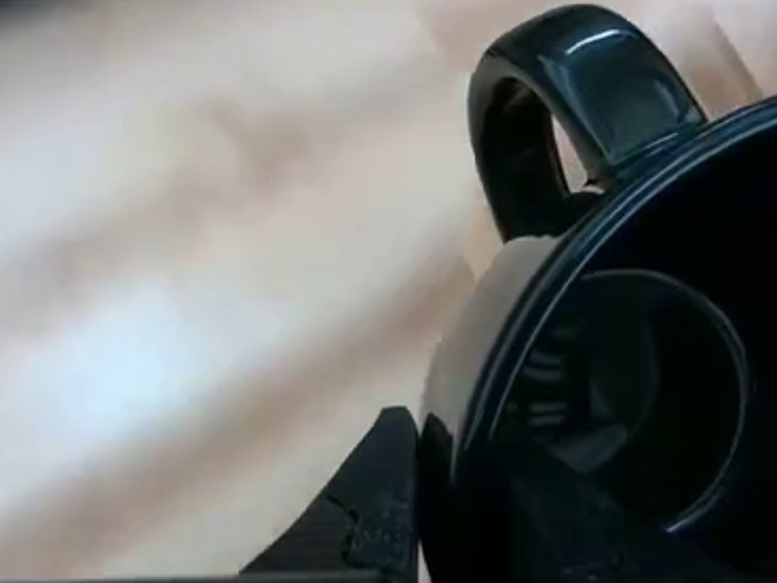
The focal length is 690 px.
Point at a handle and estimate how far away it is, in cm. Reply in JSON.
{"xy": [573, 70], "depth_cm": 10.7}
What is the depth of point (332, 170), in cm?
35.1
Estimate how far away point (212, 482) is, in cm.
30.2
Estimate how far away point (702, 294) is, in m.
0.141
